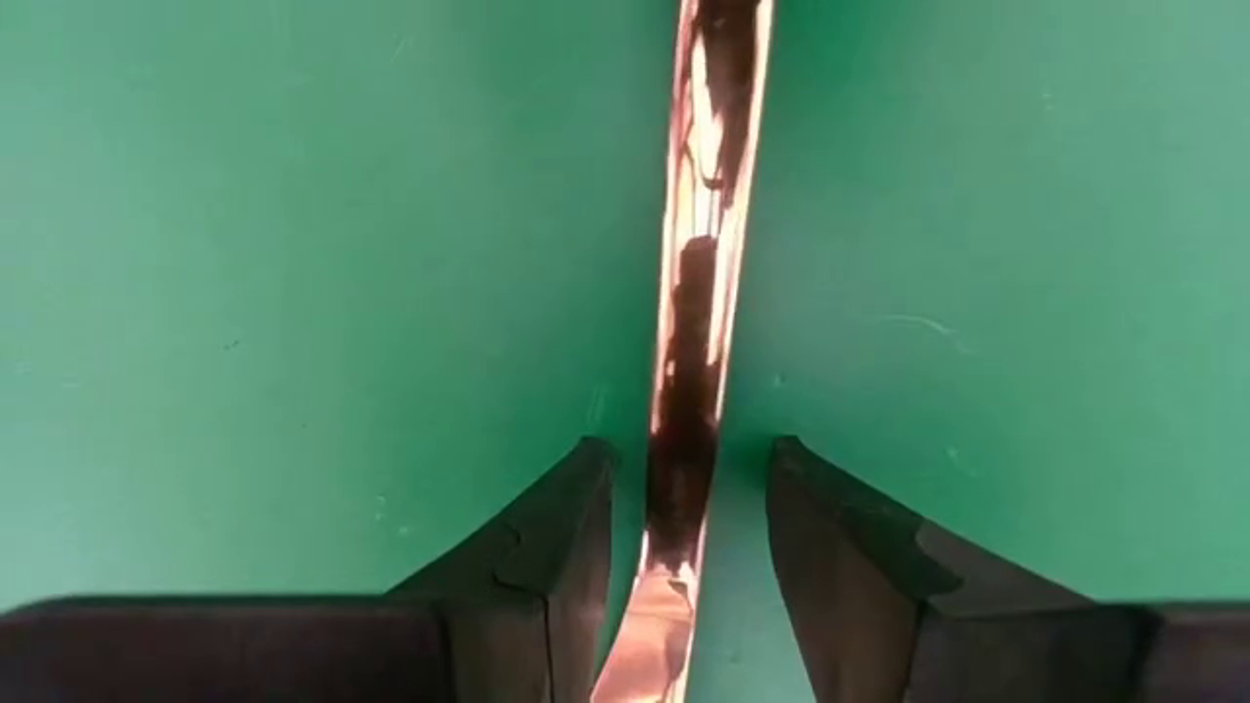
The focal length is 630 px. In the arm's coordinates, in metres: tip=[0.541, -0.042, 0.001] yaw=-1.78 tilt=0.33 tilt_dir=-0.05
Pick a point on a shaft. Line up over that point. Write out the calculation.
Shaft: at (688, 393)
Going straight down, the gripper lands at: (688, 461)
Offset right in the image ≈ -0.001 m
Offset up in the image ≈ 0.013 m
Image right, in the arm's axes = (cos(yaw), sin(yaw)) = (cos(-1.78), sin(-1.78)) = (-0.208, -0.978)
Image up, in the arm's axes = (-sin(yaw), cos(yaw)) = (0.978, -0.208)
Move = offset right × image right + offset up × image up = -0.001 × (-0.208, -0.978) + 0.013 × (0.978, -0.208) = (0.013, -0.002) m
Goal = tip + move = (0.541, -0.042) + (0.013, -0.002) = (0.554, -0.044) m
Length of the move = √(0.013² + (-0.002)²) = 0.013 m
Lined up before moving (within 0.02 m)? 0.013 < 0.02, so yes
